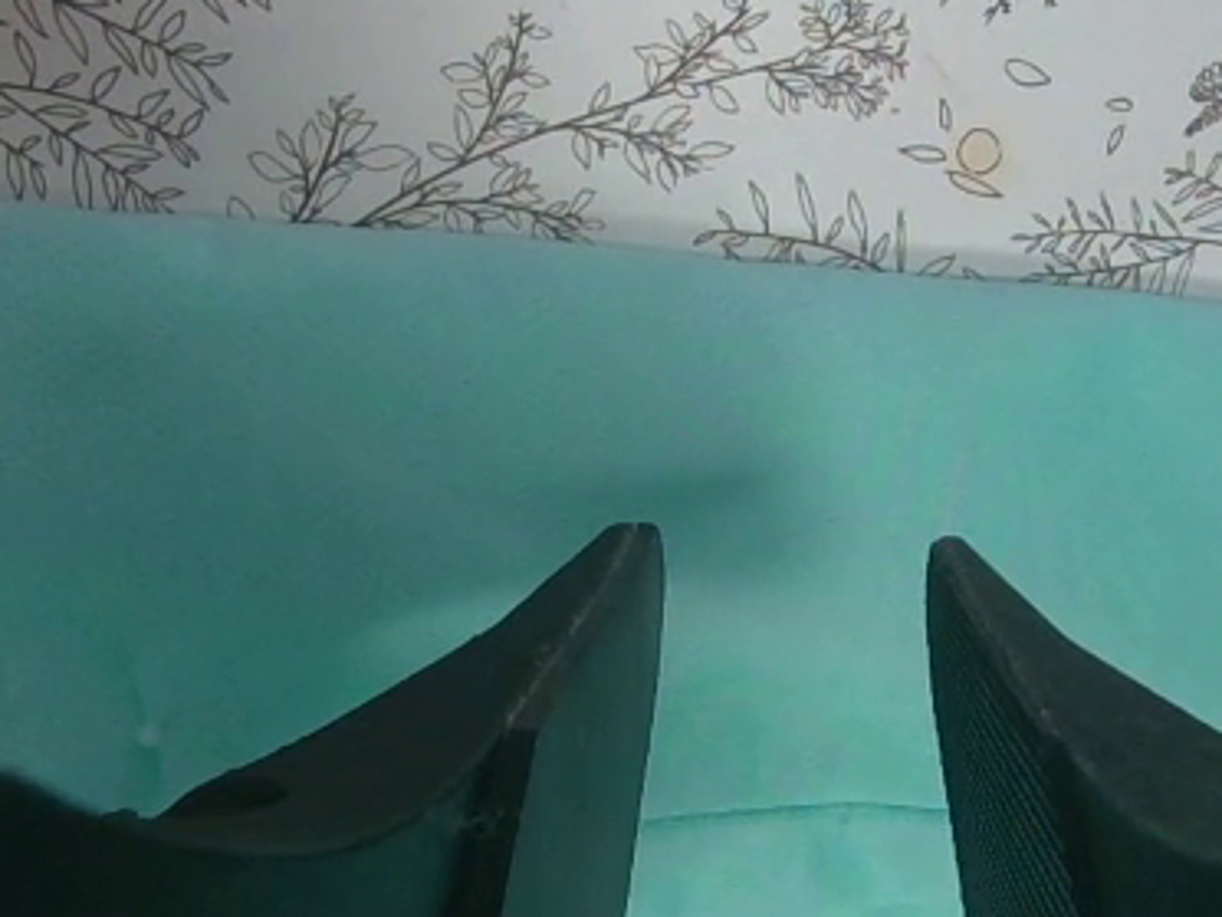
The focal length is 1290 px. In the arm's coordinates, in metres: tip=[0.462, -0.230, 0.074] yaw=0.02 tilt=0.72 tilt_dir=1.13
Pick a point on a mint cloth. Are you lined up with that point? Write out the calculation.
Mint cloth: pixel (139, 491)
Where the gripper would land if lowered vertically: (683, 464)
Offset right in the image ≈ -0.071 m
Offset up in the image ≈ 0.002 m
Image right, in the arm's axes = (cos(yaw), sin(yaw)) = (cos(0.02), sin(0.02)) = (1.000, 0.020)
Image up, in the arm's axes = (-sin(yaw), cos(yaw)) = (-0.020, 1.000)
Move = offset right × image right + offset up × image up = -0.071 × (1.000, 0.020) + 0.002 × (-0.020, 1.000) = (-0.071, 0.001) m
Target = tip + move = (0.462, -0.230) + (-0.071, 0.001) = (0.391, -0.229) m
Distance to move = √((-0.071)² + 0.001²) = 0.071 m
Lined up (within 0.02 m)? 0.071 ≥ 0.02, so no
